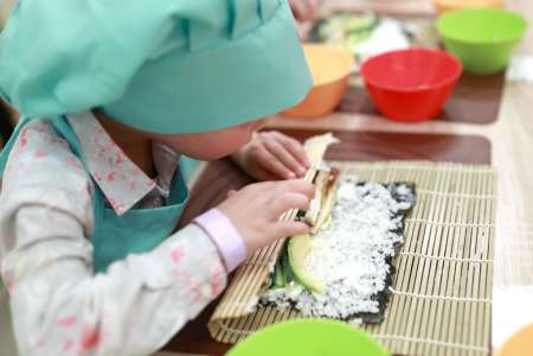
Query: how far behind the avocado slice at (299,262), depth-wise, is the red bowl at (411,82) in cm? Leave out the unit.
Result: 31.4
Query: Find the depth of the green bowl at (481,37). Use cm. Leave out the unit.
Result: 144.8
Query: What distance separates the red bowl at (411,82) from the orange bowl at (323,80) in cm? Leave out the unit.
Result: 11.5
Query: How far is the purple wristband from me, looking through this camera in cm? Leave out the unit.
Result: 95.6
